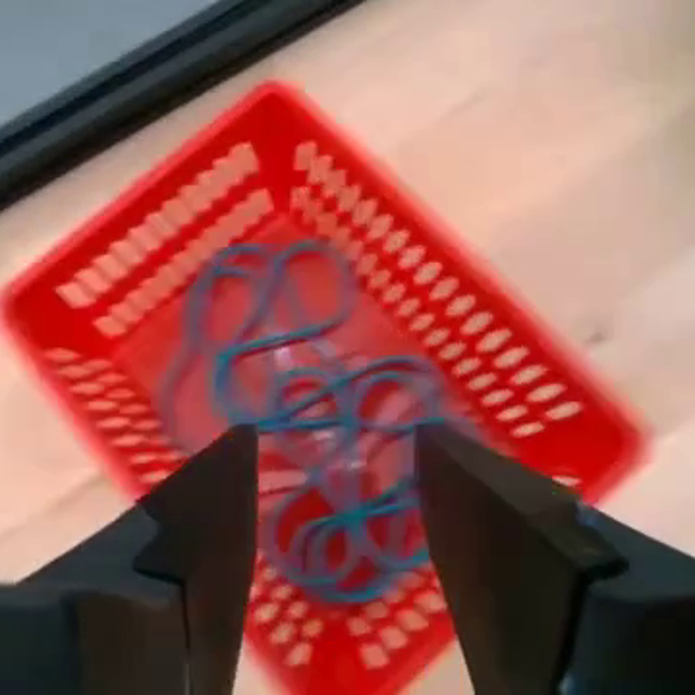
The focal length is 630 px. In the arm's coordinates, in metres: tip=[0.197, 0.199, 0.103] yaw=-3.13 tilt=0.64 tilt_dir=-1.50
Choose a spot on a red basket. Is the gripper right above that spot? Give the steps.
Red basket: at (267, 180)
Spot straight below the gripper: (325, 501)
Offset right in the picture ≈ -0.018 m
Offset up in the picture ≈ 0.107 m
Picture right, in the arm's axes = (cos(yaw), sin(yaw)) = (cos(-3.13), sin(-3.13)) = (-1.000, -0.012)
Picture up, in the arm's axes = (-sin(yaw), cos(yaw)) = (0.012, -1.000)
Move = offset right × picture right + offset up × picture up = -0.018 × (-1.000, -0.012) + 0.107 × (0.012, -1.000) = (0.019, -0.107) m
Target = tip + move = (0.197, 0.199) + (0.019, -0.107) = (0.216, 0.092) m
Length of the move = √(0.019² + (-0.107)²) = 0.109 m
Lined up (within 0.02 m)? 0.109 ≥ 0.02, so no
